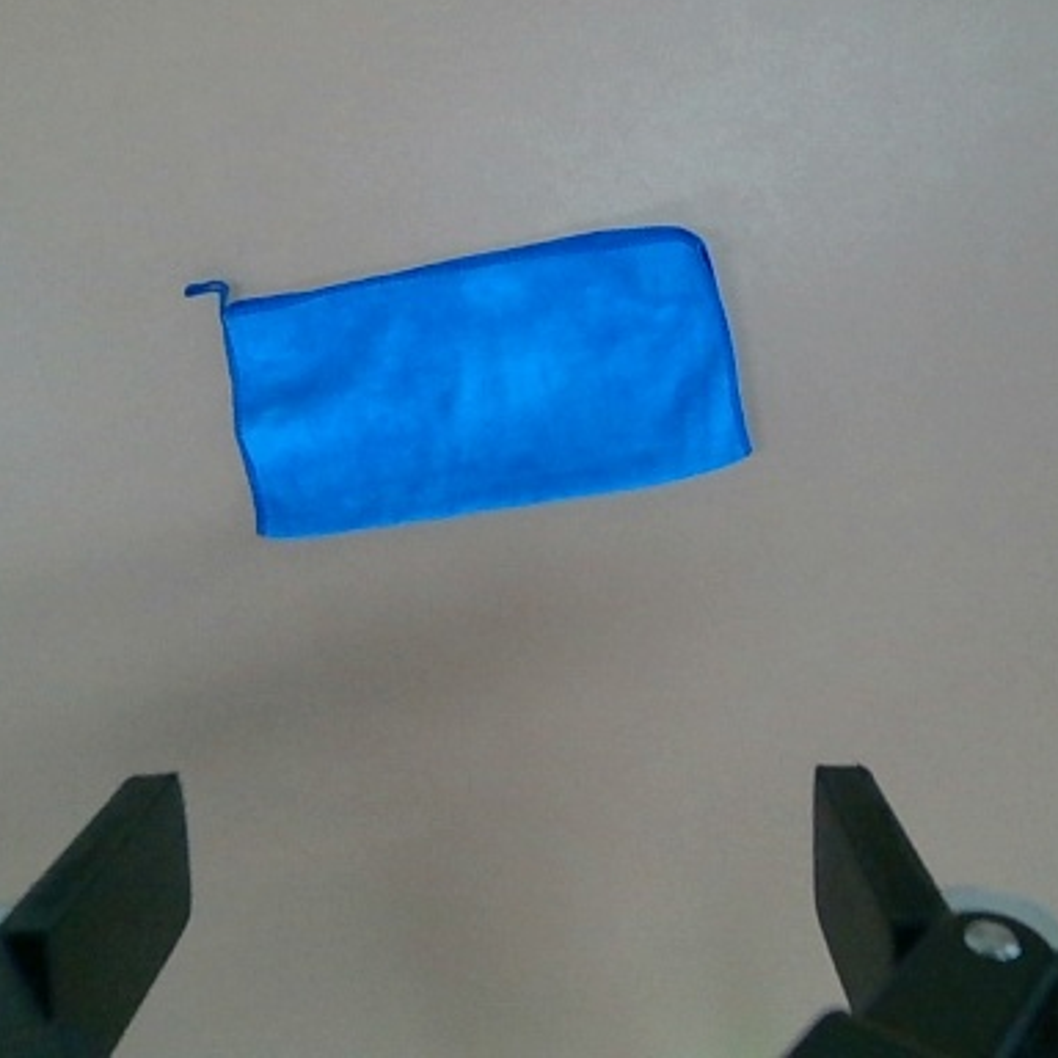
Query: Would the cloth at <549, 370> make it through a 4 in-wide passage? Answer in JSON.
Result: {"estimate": false}
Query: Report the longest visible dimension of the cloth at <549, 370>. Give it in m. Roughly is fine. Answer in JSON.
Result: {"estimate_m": 0.30}
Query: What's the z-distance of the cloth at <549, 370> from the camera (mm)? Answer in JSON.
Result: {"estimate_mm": 630}
